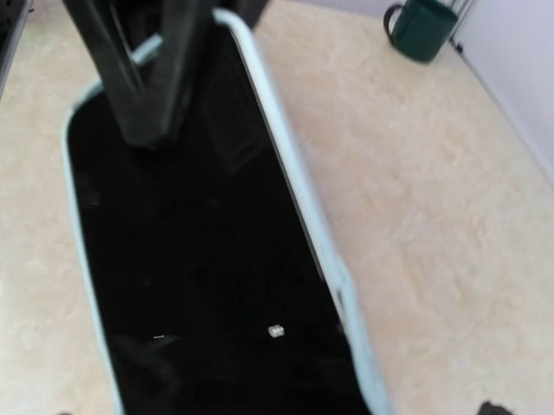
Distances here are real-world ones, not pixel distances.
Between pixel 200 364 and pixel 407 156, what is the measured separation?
1.473ft

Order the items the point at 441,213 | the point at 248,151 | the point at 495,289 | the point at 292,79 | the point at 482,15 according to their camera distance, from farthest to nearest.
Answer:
the point at 482,15 > the point at 292,79 > the point at 441,213 > the point at 495,289 > the point at 248,151

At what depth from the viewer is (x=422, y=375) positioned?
336 millimetres

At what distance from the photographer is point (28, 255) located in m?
0.299

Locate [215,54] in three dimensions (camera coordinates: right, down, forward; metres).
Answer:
(-0.016, -0.044, 0.122)

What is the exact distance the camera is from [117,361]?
11.7 cm

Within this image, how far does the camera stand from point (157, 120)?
11.8cm

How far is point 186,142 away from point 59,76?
0.379 meters

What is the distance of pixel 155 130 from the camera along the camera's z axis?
119 millimetres

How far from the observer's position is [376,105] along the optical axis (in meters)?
0.555

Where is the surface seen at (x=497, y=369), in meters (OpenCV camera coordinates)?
(0.203, 0.147, 0.360)

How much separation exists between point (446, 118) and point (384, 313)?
1.141 feet

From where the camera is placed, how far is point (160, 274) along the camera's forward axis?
0.117 meters

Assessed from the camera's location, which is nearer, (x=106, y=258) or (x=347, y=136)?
(x=106, y=258)

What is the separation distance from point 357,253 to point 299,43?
340 mm

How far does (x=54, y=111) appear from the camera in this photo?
39.1 cm

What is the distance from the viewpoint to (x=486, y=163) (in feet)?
1.819

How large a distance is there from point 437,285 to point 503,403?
0.402 feet

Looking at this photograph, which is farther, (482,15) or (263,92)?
(482,15)

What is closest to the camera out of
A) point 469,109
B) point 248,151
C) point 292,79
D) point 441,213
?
point 248,151

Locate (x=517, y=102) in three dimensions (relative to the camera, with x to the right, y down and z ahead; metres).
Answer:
(0.416, -0.179, 0.683)

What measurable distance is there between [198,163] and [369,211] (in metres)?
0.335
